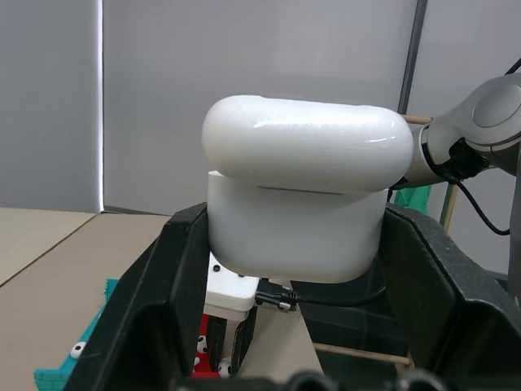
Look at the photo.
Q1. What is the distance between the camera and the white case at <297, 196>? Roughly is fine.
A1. Estimated at 9 centimeters.

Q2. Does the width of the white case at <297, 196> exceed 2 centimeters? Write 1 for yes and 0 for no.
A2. 1

